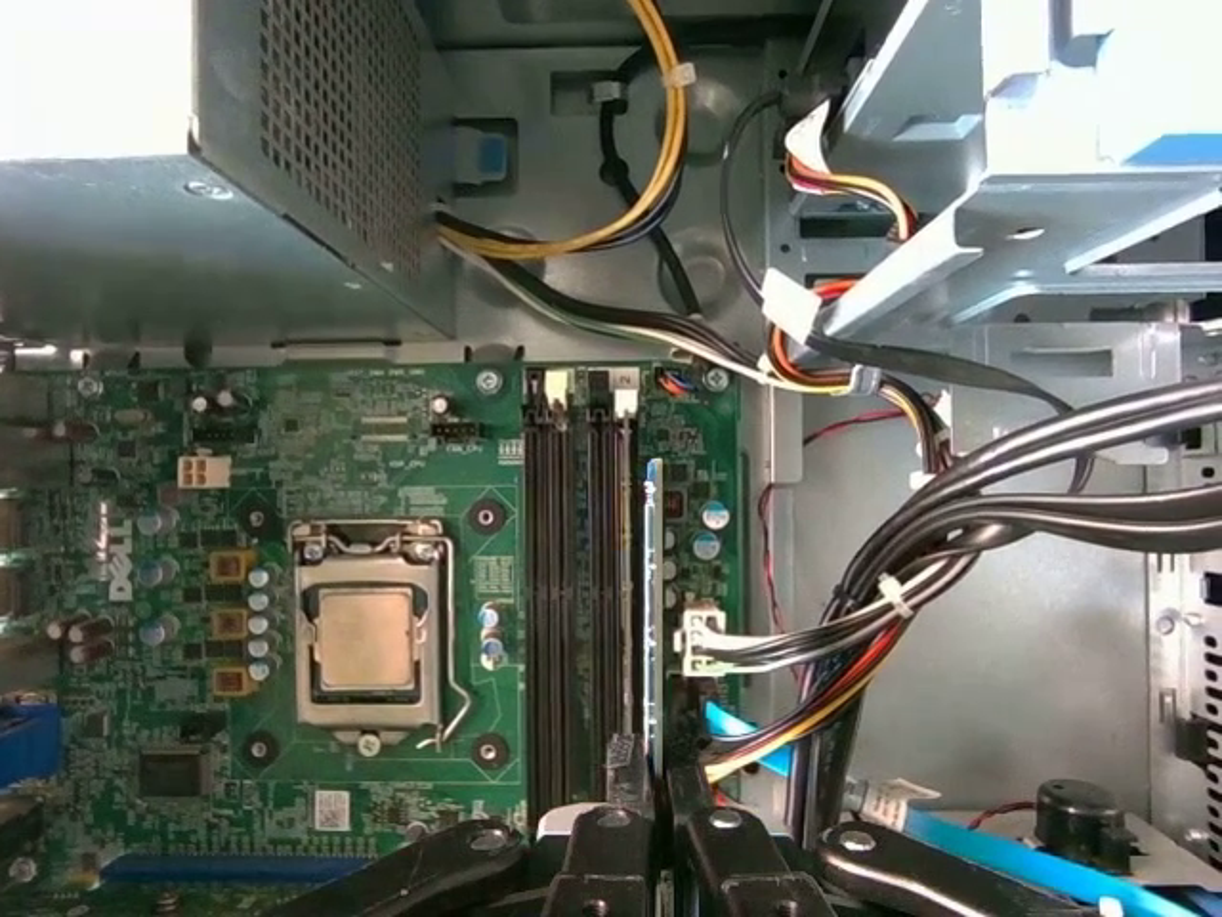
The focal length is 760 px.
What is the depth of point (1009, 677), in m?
0.257
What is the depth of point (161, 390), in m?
0.248
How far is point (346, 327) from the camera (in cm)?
23.1
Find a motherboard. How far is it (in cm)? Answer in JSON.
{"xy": [337, 597], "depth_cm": 23.9}
